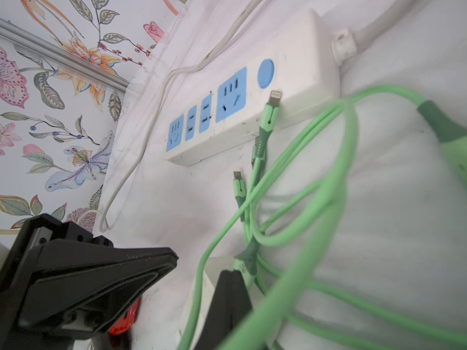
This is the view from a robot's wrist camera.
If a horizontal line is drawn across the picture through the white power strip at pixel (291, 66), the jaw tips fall below it.
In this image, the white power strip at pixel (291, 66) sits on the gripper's right.
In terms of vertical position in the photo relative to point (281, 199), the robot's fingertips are further down.
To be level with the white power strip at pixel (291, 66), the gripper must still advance 6.3 cm.
